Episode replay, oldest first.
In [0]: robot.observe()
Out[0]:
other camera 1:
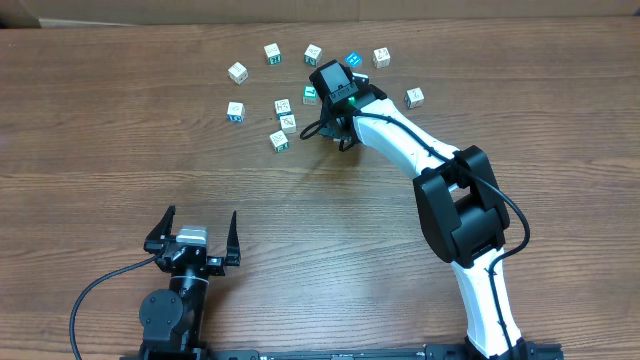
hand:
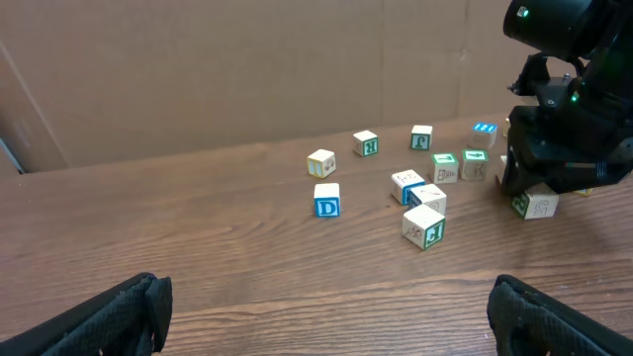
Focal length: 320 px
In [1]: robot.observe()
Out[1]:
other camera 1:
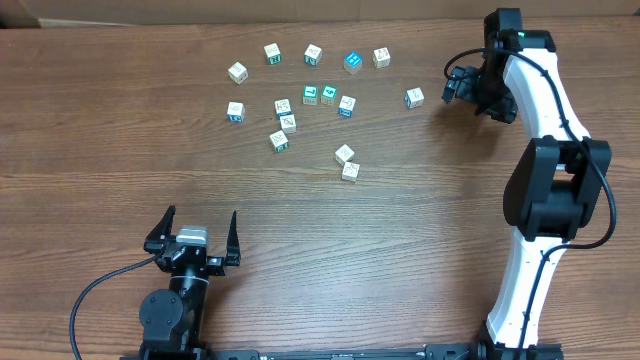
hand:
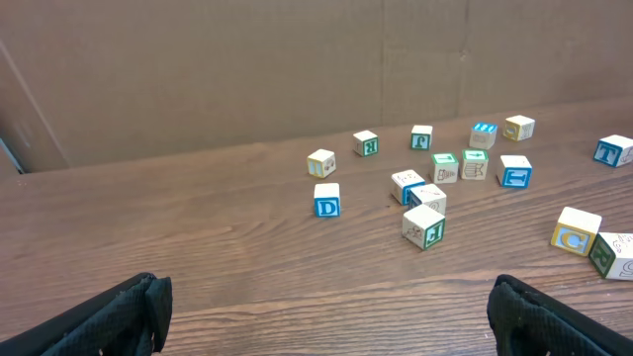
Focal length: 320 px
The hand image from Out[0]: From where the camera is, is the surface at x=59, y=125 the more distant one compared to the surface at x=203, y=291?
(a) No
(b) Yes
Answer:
(b)
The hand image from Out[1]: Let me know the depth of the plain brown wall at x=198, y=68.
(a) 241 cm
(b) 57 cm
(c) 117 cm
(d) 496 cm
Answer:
(b)
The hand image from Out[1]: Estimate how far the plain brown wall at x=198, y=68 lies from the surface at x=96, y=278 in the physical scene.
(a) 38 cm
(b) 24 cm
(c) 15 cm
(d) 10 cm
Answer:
(a)
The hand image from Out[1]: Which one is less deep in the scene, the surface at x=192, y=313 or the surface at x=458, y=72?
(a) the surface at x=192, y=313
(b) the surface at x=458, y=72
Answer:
(a)
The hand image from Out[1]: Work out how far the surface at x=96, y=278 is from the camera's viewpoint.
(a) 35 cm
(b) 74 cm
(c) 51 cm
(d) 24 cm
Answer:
(a)
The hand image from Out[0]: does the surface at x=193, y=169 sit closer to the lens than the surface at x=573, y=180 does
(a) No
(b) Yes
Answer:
(a)
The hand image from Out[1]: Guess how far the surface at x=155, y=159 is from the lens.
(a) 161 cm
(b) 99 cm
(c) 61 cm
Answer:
(c)
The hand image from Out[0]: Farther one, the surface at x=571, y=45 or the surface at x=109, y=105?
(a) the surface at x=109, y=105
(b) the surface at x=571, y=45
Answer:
(a)
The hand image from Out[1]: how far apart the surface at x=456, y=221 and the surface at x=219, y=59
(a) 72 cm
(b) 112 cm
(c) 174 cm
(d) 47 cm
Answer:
(d)
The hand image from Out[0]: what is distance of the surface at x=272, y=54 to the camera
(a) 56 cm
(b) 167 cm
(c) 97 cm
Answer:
(a)
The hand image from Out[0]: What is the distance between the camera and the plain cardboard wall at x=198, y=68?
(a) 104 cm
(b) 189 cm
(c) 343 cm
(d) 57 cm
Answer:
(d)
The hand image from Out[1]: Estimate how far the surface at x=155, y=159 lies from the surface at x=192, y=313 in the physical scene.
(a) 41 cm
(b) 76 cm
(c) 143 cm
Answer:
(a)
